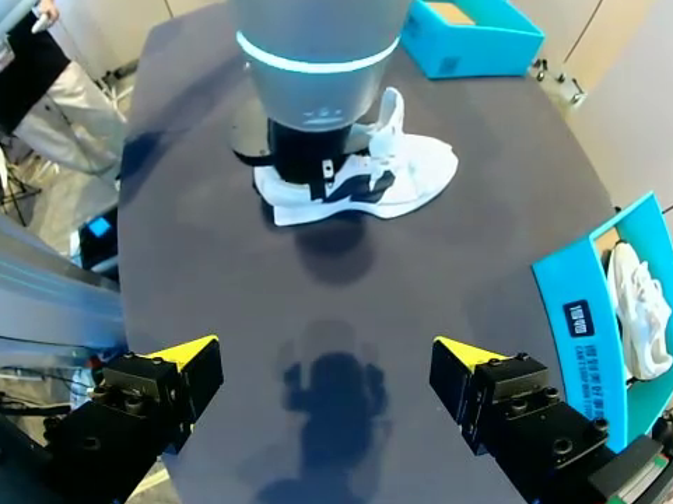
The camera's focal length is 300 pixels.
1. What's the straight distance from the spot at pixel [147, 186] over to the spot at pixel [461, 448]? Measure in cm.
65.9
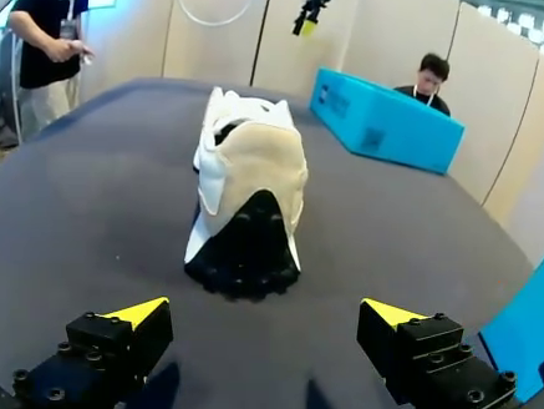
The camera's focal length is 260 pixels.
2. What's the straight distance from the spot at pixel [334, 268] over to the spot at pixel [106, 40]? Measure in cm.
227.2
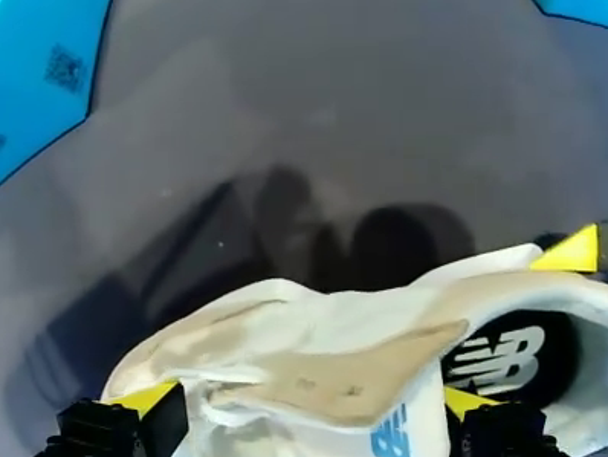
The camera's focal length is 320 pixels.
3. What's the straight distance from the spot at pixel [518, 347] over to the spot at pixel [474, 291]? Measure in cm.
6.5
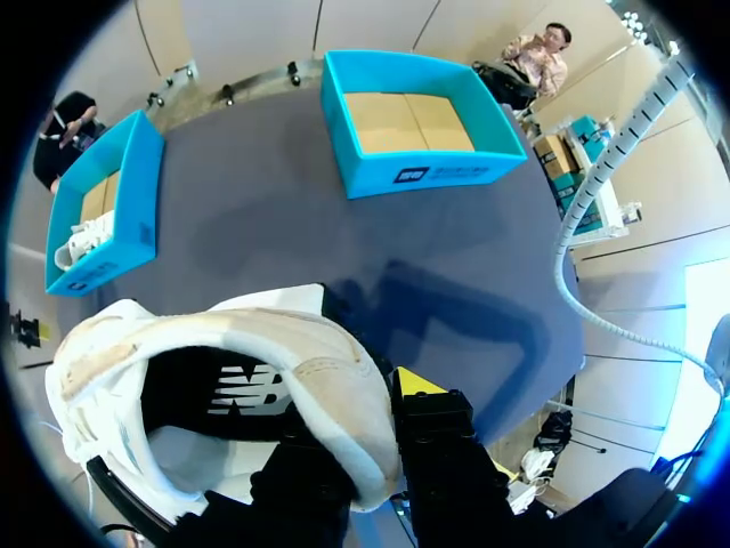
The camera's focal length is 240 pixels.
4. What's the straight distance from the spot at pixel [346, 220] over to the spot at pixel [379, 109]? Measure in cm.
30.5
